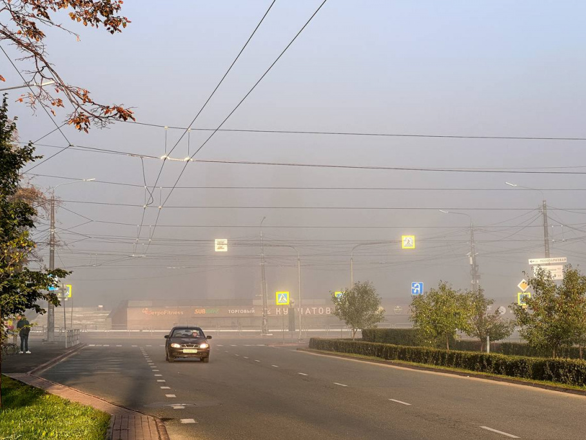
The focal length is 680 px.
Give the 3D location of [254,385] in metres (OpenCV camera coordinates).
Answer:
(-1.21, 5.18, 21.33)

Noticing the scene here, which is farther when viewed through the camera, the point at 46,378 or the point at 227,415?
the point at 46,378

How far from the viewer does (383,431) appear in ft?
39.9

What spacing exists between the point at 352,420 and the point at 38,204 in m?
33.3

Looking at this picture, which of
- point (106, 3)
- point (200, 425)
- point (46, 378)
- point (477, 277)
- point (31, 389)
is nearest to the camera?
point (106, 3)

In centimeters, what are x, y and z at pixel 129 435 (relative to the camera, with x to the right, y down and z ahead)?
(-265, 350, 1109)

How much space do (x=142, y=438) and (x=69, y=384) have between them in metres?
11.6

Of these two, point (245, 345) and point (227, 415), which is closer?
point (227, 415)

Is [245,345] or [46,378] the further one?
[245,345]

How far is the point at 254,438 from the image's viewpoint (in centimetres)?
1168

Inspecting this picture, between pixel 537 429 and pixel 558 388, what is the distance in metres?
8.39

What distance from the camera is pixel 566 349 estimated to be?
105 ft

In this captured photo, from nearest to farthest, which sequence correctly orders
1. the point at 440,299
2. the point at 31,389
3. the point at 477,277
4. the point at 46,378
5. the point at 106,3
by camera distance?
1. the point at 106,3
2. the point at 31,389
3. the point at 46,378
4. the point at 440,299
5. the point at 477,277

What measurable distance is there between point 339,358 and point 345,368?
8983mm

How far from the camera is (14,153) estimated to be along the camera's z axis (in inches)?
627

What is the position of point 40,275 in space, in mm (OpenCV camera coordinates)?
(-5435, 1186, 14669)

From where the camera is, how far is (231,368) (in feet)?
95.6

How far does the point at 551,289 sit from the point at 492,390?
6.45 meters

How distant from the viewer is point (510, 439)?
1127cm

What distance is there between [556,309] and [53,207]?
37031mm

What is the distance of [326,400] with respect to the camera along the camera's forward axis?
1718 centimetres

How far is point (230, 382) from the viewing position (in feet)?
73.7

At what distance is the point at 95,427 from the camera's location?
11486mm
